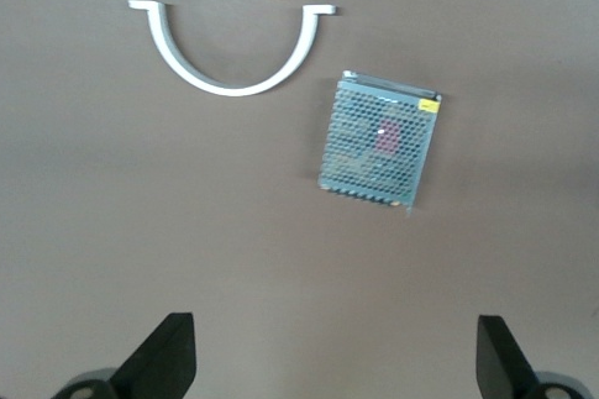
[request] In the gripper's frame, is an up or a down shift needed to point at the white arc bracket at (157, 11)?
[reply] up
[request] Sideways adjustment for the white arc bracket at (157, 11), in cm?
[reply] 19.6cm left
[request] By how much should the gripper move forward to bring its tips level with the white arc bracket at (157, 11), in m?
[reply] 0.323m
